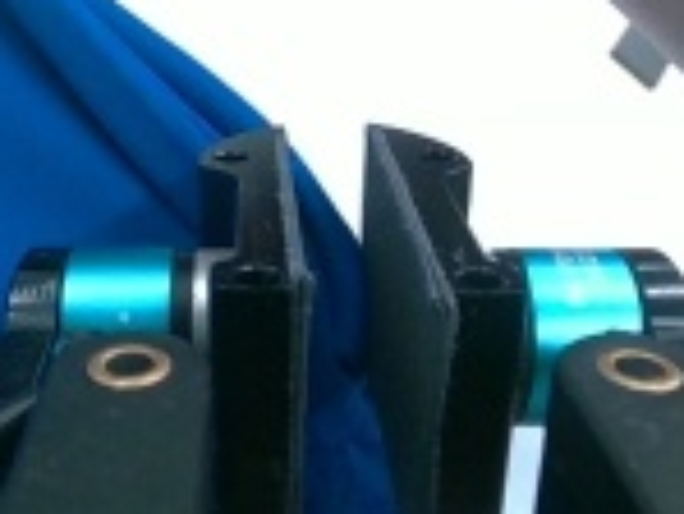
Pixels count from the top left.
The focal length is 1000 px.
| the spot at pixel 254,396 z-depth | 8.8 centimetres. |
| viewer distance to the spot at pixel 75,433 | 6.6 centimetres. |
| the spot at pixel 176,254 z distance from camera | 9.3 centimetres. |
